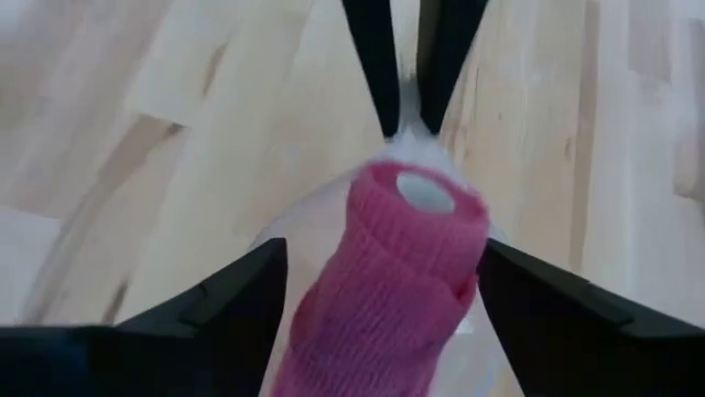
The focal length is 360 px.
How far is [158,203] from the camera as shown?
0.674 feet

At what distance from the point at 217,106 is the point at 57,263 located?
123 mm

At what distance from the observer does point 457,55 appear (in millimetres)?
88

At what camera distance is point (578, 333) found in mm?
65

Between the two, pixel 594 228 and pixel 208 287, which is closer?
pixel 208 287

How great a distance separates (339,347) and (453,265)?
0.119ft

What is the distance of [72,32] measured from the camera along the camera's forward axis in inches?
8.66

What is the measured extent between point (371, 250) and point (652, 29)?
1.266ft

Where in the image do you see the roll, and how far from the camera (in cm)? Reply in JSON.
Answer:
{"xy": [398, 275], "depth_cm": 8.3}

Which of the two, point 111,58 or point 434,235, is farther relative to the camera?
point 111,58

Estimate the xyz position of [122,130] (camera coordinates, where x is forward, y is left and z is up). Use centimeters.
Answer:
(21.2, 13.6, 3.9)

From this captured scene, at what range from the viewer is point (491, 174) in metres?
0.25

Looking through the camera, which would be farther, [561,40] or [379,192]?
[561,40]

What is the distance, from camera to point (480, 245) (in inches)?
3.41

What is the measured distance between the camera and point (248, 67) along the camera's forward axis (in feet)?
0.78

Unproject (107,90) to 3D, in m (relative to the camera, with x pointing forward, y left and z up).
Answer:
(0.216, 0.148, 0.064)

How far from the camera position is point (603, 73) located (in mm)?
292

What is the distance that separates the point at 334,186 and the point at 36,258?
166 mm
